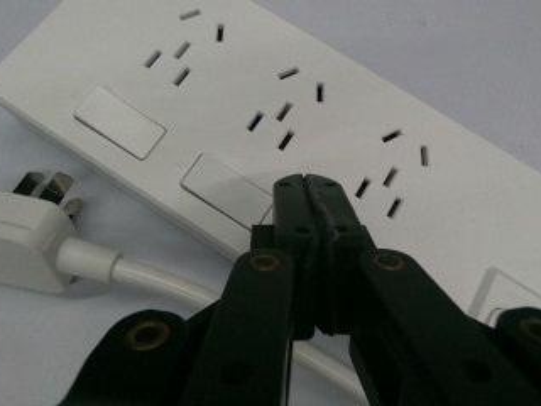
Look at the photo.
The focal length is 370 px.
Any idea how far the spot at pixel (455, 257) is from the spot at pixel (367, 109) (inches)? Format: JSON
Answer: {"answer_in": 2.3}
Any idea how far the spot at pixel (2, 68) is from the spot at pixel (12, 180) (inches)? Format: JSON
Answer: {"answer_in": 1.6}
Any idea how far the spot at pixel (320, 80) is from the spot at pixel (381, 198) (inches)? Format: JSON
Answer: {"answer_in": 1.9}
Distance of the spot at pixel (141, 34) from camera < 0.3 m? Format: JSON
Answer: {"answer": true}
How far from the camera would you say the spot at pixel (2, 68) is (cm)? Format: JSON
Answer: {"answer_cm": 12.8}
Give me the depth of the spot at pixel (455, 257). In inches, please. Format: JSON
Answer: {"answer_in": 4.7}
